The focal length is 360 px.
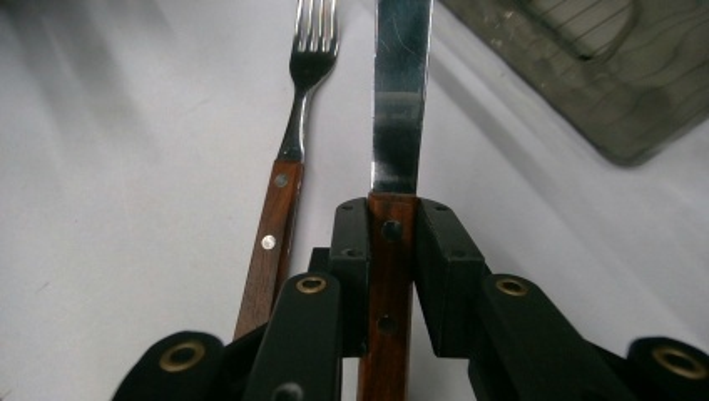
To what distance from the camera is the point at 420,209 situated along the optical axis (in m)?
0.089

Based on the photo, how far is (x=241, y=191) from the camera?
6.47 inches

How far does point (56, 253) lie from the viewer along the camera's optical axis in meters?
0.167

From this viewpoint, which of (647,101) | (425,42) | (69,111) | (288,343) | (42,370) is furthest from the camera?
(69,111)

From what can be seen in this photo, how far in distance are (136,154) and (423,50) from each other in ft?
0.525

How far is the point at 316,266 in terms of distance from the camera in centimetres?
8.4

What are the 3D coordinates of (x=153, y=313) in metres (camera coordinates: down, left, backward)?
(0.047, 0.084, -0.151)

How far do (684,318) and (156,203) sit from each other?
215 mm

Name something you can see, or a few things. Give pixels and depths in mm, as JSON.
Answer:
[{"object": "fork", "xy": [280, 201], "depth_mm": 149}, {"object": "knife", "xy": [400, 101], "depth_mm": 83}]

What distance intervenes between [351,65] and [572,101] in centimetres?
9.9

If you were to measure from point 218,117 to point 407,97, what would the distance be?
12.8 cm

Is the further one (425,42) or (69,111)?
(69,111)

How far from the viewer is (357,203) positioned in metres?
0.095

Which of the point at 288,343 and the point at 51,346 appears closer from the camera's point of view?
the point at 288,343

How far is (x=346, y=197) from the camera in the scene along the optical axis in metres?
0.156

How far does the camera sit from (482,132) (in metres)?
0.157

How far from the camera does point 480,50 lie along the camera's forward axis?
172 millimetres

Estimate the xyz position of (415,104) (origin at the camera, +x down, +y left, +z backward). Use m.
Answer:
(-0.022, -0.014, -0.083)
